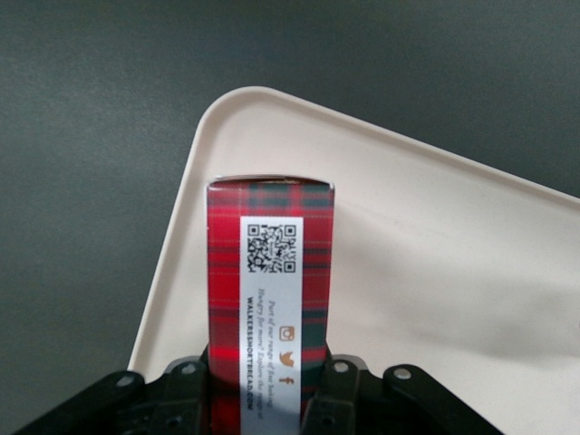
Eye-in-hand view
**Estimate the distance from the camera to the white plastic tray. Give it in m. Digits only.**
0.224

